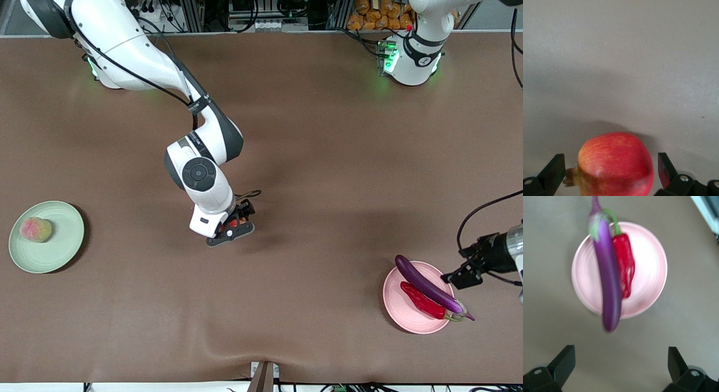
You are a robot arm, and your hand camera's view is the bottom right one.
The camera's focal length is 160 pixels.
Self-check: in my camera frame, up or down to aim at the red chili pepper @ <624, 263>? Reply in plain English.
To face the red chili pepper @ <624, 263> head-on, the arm should shift in its camera frame up.
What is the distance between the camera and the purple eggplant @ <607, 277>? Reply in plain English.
From where the picture was taken, the purple eggplant @ <607, 277> is about 29.7 cm away.
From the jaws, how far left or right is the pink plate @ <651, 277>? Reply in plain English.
Seen from the wrist camera, the pink plate @ <651, 277> is offset from the fingertips by 5.5 cm to the right.
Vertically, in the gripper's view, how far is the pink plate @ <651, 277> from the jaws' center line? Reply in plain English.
According to the wrist camera, the pink plate @ <651, 277> sits relative to the claw's center line at 8.5 cm up.
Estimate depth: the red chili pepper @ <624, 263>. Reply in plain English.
Seen from the camera, the red chili pepper @ <624, 263> lies at a depth of 31.3 cm.
